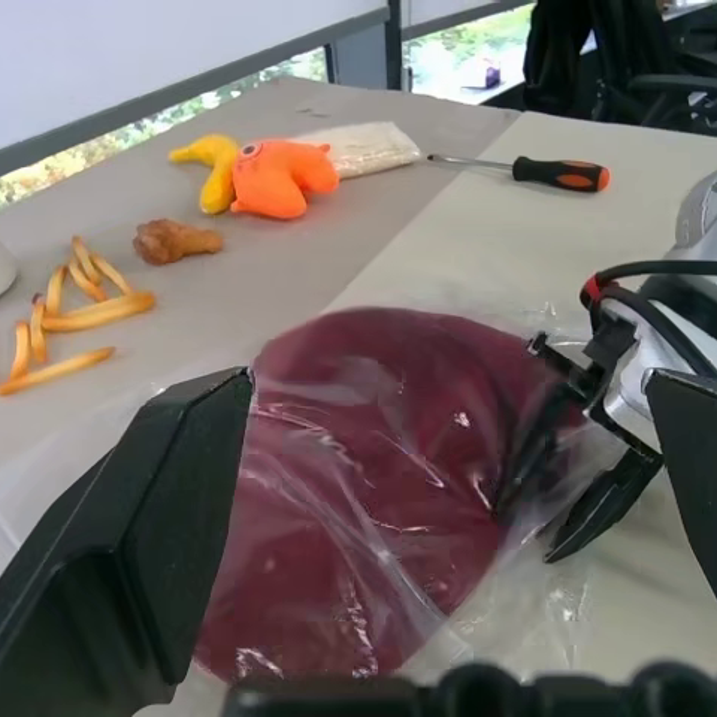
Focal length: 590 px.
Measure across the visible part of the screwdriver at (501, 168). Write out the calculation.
True size ≈ 17.1 cm
Edge pixels: (429, 160), (608, 180)
Size in the image = √((608 - 429)² + (180 - 160)²) = 180 px
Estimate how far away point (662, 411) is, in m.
0.100
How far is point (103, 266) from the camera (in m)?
0.435
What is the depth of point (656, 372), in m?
0.104
